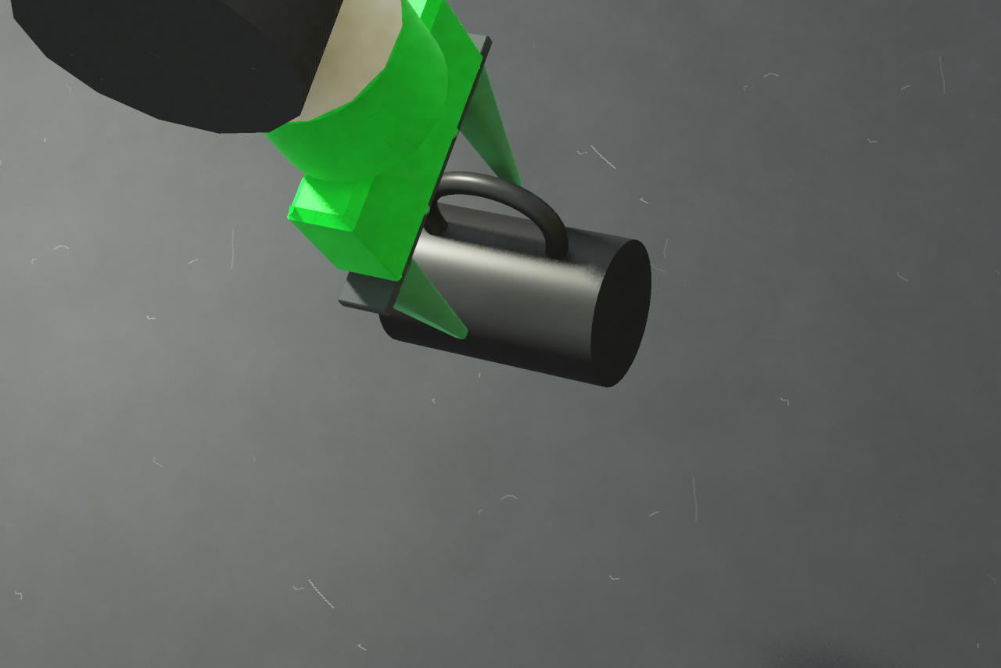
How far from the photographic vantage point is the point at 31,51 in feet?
3.959

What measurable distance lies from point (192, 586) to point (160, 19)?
1.865 feet

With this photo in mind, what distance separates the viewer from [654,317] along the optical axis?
3.654 ft

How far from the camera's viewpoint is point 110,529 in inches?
42.43

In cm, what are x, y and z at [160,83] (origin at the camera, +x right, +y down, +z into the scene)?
(-10.6, -7.8, 58.7)

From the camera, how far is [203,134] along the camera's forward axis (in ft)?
3.861

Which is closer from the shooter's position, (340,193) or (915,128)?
(340,193)

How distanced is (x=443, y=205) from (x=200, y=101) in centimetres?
27.3

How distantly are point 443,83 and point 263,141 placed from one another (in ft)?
1.694

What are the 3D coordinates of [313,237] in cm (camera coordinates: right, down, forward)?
(-6.9, -3.6, 69.8)

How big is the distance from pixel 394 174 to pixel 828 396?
1.528 ft

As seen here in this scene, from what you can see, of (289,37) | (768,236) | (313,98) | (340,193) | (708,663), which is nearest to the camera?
(289,37)

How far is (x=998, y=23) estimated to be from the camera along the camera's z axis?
3.877ft

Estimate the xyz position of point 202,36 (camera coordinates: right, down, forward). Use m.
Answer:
(-0.088, -0.087, 0.551)

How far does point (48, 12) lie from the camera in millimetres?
566

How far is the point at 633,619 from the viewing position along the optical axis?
1.043 m

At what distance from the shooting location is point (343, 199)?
67.8 centimetres

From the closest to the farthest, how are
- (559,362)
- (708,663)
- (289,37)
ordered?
1. (289,37)
2. (559,362)
3. (708,663)

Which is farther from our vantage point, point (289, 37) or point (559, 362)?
point (559, 362)

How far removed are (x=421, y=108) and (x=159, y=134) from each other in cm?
55.1

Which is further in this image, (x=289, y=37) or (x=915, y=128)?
(x=915, y=128)

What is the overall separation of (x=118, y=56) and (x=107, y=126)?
0.619 metres

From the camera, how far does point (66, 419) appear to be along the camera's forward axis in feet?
3.627
